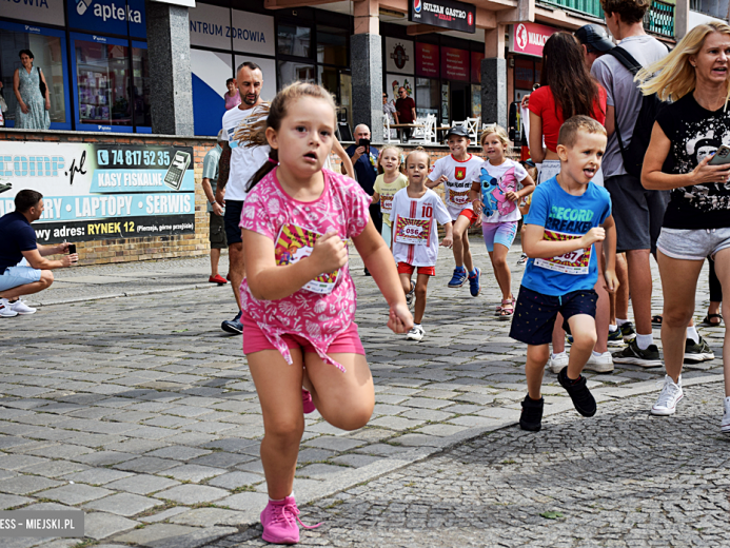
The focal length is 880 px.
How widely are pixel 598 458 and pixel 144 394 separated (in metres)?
2.97

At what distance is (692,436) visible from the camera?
14.1 feet

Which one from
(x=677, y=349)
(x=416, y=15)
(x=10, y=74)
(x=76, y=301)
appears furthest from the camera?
(x=416, y=15)

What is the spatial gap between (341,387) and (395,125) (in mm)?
20890

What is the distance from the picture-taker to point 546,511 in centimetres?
338

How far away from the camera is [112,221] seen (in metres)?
14.7

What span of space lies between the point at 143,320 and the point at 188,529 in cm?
600

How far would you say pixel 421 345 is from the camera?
725 centimetres

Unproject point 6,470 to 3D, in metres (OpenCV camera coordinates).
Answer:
(-1.65, 0.90, 4.04)

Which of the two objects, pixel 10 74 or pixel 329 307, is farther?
pixel 10 74

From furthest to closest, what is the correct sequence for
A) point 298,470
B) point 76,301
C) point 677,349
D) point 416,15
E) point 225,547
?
point 416,15
point 76,301
point 677,349
point 298,470
point 225,547

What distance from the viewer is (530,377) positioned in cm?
449

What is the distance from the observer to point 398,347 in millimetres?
7178

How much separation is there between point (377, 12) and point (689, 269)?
1776 cm

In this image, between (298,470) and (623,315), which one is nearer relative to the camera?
(298,470)

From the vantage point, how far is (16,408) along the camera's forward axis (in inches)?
210

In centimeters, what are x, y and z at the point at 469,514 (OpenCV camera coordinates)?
(40, 93, 338)

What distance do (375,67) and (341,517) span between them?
61.4 feet

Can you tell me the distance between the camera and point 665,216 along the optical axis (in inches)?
187

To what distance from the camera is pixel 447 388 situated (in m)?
5.60

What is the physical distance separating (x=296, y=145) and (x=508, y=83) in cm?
3011

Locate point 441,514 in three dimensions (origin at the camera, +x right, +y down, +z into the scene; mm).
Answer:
(298, 931, 3389)

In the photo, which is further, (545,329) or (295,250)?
(545,329)
